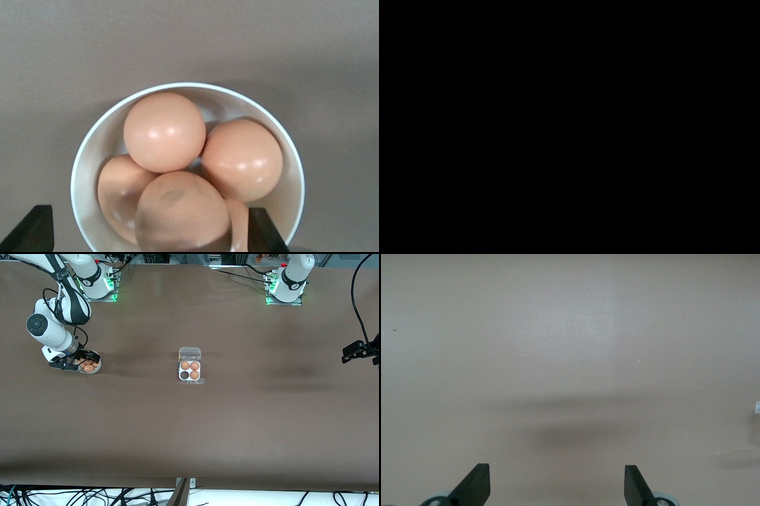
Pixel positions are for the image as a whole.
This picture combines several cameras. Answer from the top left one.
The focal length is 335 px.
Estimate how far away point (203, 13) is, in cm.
19.4
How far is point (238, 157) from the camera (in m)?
0.160
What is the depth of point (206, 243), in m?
0.134
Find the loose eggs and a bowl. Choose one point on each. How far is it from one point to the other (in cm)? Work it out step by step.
Loose eggs: pixel (178, 182), depth ≈ 15.1 cm
Bowl: pixel (89, 178), depth ≈ 18.4 cm
Offset across the image ≈ 4.9 cm
Depth offset = 18.4 − 15.1 = 3.3 cm
Total distance = √(offset across the image² + depth offset²) = √(4.9² + 3.3²) = 5.9 cm
